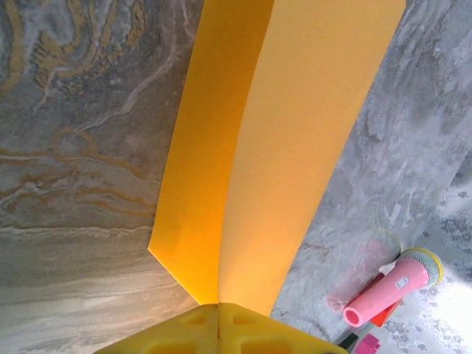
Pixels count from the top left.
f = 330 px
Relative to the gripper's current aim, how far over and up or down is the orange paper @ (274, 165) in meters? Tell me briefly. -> Move 0.019 metres right and 0.036 metres up.
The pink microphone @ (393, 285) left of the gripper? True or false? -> false
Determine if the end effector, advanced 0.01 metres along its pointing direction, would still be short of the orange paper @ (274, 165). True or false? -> true
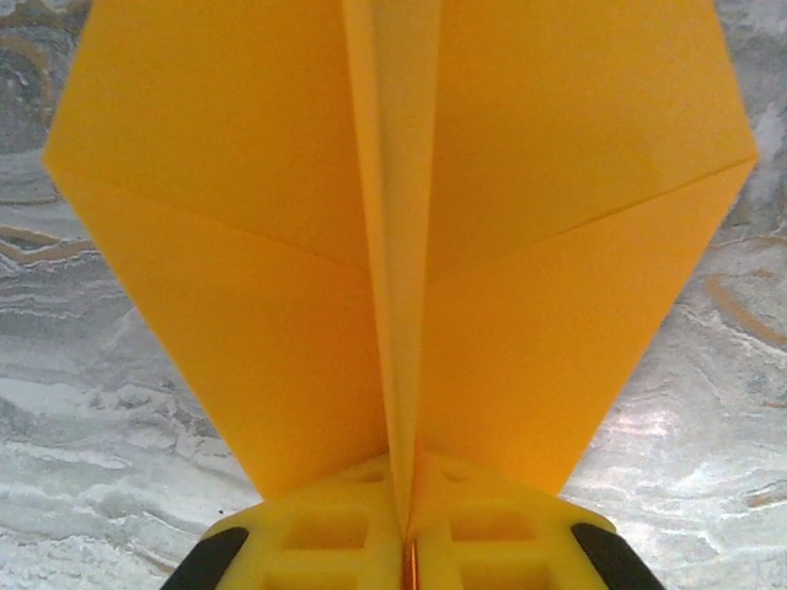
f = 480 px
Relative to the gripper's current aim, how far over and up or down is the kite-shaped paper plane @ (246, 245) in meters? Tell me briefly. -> Move 0.025 metres left and 0.046 metres up.
